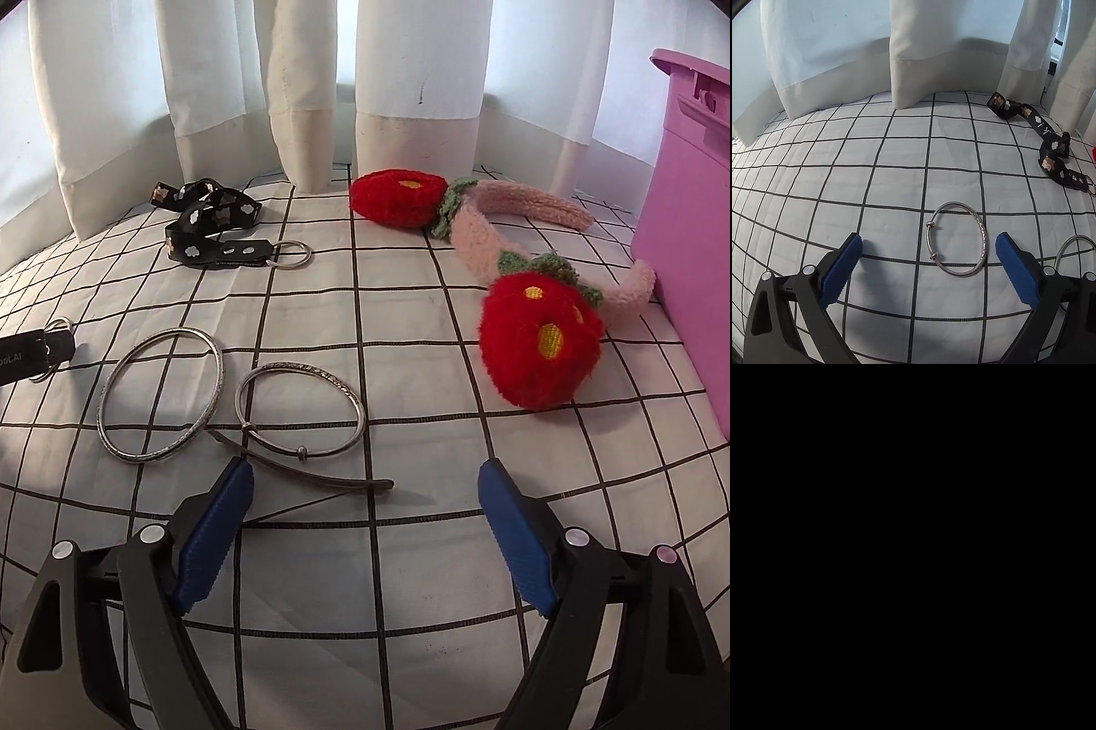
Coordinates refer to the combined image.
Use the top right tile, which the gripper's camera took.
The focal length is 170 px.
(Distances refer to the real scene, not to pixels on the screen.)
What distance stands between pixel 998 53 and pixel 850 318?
327 mm

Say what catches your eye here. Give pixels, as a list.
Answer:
- silver bangle (983, 238)

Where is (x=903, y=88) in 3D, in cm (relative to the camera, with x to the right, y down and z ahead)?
(-1.4, -10.7, 17.7)

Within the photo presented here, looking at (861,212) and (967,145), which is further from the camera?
(967,145)

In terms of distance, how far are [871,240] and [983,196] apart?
0.298 ft

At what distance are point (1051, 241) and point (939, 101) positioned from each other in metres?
0.202

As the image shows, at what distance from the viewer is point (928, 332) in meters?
0.076

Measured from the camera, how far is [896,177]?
142mm

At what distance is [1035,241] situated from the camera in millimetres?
101

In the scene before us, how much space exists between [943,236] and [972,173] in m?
0.059

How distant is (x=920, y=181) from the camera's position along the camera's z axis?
0.138m

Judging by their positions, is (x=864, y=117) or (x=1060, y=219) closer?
(x=1060, y=219)

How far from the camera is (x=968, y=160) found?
0.482ft

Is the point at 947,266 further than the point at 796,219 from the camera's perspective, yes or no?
No

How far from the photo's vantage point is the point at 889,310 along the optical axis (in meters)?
0.087

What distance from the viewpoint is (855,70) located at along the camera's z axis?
0.194 meters

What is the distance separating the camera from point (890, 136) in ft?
0.561

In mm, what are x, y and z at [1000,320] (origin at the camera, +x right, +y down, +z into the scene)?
(54, 90, 74)
